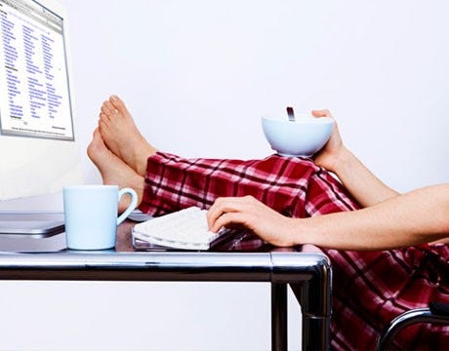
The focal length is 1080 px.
In the real scene, the white bowl at pixel (298,135) and the keyboard at pixel (178,231) are separated by 0.60 metres, point to point.
The longest visible dimension of the white bowl is 0.14 metres.
In this photo, of the white bowl and the coffee mug at pixel (94,214), the more distant one is the white bowl.
The camera sees the keyboard at pixel (178,231) at a depth of 1.71 metres.
